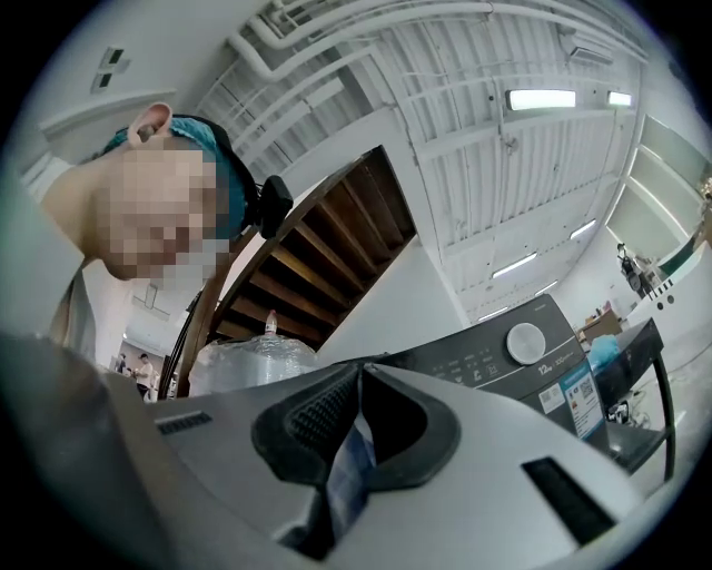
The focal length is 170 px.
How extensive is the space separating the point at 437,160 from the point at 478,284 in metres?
3.120

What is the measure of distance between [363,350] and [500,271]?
3.219m

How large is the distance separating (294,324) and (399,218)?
69.12 inches

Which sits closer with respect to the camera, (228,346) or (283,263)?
(228,346)

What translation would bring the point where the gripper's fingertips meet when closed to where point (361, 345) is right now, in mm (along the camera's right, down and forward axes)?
(3, 649, 1734)

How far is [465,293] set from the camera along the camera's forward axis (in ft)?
12.059

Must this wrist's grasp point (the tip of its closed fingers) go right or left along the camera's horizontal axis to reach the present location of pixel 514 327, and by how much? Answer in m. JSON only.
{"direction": "right", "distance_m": 0.247}

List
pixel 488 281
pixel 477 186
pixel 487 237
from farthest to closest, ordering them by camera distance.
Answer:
1. pixel 488 281
2. pixel 487 237
3. pixel 477 186

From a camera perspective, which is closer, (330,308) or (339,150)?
(339,150)

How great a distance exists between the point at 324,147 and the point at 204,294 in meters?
1.594

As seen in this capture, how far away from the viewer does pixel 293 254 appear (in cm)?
141.5

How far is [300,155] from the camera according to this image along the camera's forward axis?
1.313 meters

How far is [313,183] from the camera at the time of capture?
4.379 feet

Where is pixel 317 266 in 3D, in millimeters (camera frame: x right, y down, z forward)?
(-422, -166, 1592)

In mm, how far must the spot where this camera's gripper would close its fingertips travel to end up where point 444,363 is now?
209

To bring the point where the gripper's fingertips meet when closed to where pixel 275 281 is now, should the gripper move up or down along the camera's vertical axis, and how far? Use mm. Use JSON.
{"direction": "up", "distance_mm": 77}

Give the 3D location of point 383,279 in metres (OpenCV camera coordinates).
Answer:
(0.275, -0.048, 2.094)

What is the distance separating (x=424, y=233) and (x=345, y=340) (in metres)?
1.640

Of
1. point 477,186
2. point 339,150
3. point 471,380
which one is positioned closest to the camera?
point 471,380

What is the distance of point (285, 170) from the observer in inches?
47.10

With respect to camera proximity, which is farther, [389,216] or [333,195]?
[389,216]

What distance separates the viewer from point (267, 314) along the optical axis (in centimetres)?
144.9

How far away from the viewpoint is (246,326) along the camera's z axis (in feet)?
4.581

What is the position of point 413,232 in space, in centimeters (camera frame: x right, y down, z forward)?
(70.2, -69.9, 217.0)

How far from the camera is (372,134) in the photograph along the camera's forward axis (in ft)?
3.522

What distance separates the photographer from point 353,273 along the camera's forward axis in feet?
6.347

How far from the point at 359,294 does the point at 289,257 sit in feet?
3.267
